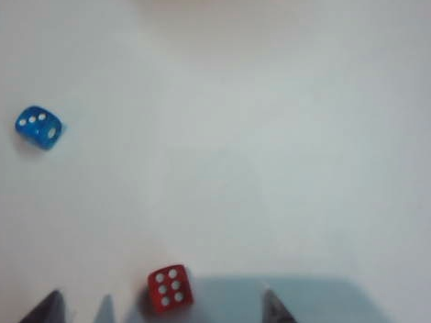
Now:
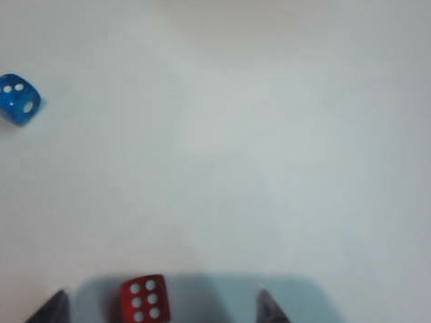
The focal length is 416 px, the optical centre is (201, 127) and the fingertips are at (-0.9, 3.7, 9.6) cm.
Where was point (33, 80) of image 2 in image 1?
[54, 109]
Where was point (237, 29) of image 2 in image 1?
[228, 40]
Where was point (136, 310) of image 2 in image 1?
[162, 296]
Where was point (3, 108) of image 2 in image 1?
[30, 136]
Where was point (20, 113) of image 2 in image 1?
[45, 139]
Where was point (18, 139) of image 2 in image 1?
[46, 161]
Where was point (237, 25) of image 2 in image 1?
[227, 36]
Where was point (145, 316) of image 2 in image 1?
[170, 300]
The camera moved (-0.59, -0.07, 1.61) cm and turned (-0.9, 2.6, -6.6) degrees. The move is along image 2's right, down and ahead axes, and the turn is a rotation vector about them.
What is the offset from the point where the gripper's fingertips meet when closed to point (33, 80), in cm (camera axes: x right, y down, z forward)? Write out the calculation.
In image 1: (54, 109)
Lens distortion: small
With the camera's turn undone = (54, 109) rotated by (0.9, -2.6, 6.6) degrees = (36, 84)
Disparity in y = 84 - 80 = 4 px, too small to triangulate
Depth: about 14.5 cm
Right of the camera = (x - centre x) * depth / focal length = (33 - 201) * 14.5 / 416 = -5.9 cm
Down from the camera = (y - centre y) * depth / focal length = (80 - 127) * 14.5 / 416 = -1.6 cm
From the fingertips = (right, down, depth) - fingertips = (-5.9, -1.6, 14.5) - (-0.9, 3.7, 9.6) = (-5.0, -5.3, 4.9) cm
Would the fingertips close on that exact spot? no
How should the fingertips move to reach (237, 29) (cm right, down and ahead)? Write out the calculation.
In image 1: (228, 40)
Lens distortion: small
With the camera's turn undone = (228, 40) rotated by (0.9, -2.6, 6.6) degrees = (219, 36)
Disparity in x = 219 - 237 = -18 px
Pixels from centre = 219 - 201 = 18 px
Depth = (focal length * move right - pixels from centre * move ahead) / disparity = (416 * (-0.59) - 18 * 1.61) / (-18) = (-245.44 - 28.98) / (-18) = -274.42 / (-18) = 15.2 cm
Right of the camera = (x - centre x) * depth / focal length = (237 - 201) * 15.2 / 416 = 1.3 cm
Down from the camera = (y - centre y) * depth / focal length = (29 - 127) * 15.2 / 416 = -3.6 cm
From the fingertips = (right, down, depth) - fingertips = (1.3, -3.6, 15.2) - (-0.9, 3.7, 9.6) = (2.2, -7.3, 5.6) cm
Would the fingertips close on that exact spot? no
